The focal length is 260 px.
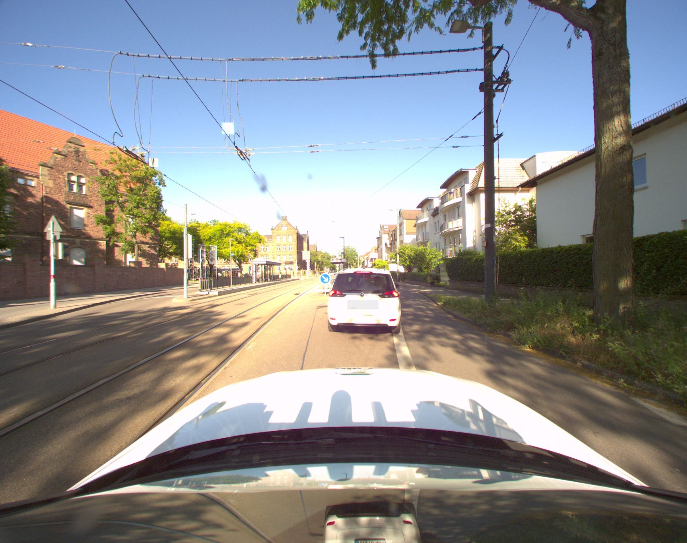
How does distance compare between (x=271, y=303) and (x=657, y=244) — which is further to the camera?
(x=271, y=303)

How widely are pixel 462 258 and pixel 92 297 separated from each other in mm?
23870

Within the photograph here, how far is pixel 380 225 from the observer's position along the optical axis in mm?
69662

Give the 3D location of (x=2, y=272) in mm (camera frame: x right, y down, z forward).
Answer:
(-18868, 154, 14016)

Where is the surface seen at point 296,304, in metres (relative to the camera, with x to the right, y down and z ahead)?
(-2.47, 1.62, 12.28)

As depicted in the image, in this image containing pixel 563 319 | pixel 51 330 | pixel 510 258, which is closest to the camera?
pixel 563 319

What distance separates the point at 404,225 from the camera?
49574 millimetres

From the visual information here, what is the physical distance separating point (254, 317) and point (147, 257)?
127 ft

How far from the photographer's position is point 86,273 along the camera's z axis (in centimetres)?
1932

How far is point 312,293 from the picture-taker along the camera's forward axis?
60.4 ft

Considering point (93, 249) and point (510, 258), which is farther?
point (93, 249)

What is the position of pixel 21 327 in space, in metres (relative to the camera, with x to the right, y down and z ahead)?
(-10.18, 1.78, 8.01)

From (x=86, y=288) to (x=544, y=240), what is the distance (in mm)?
32506

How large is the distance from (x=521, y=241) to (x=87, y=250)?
4526 cm

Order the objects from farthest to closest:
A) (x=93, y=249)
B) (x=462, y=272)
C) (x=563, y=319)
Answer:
(x=93, y=249) > (x=462, y=272) > (x=563, y=319)

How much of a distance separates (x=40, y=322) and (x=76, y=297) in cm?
1030

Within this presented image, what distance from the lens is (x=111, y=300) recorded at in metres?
15.2

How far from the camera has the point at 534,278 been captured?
35.3ft

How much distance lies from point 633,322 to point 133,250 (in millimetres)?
42081

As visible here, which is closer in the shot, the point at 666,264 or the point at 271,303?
the point at 666,264

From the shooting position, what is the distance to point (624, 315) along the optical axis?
443 centimetres

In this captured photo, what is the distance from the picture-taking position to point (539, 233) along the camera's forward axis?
16.8 meters

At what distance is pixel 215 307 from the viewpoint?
39.1ft
